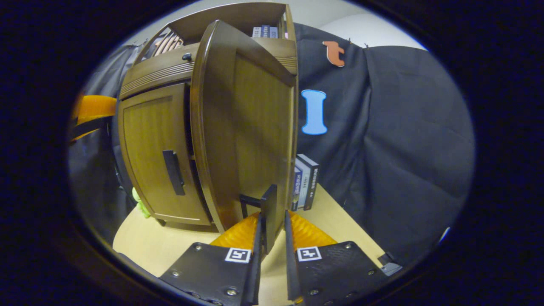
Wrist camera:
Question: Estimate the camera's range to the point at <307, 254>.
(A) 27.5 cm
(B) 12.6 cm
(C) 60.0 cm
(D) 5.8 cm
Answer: (D) 5.8 cm

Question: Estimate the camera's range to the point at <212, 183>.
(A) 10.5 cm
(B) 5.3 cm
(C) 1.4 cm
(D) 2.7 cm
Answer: (A) 10.5 cm

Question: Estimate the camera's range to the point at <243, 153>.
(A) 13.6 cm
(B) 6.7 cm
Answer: (A) 13.6 cm

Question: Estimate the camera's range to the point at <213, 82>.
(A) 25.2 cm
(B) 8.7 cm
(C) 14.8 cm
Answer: (B) 8.7 cm

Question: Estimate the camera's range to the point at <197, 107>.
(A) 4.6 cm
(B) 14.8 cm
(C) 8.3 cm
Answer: (C) 8.3 cm

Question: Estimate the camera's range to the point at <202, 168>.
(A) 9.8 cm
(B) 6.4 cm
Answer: (A) 9.8 cm

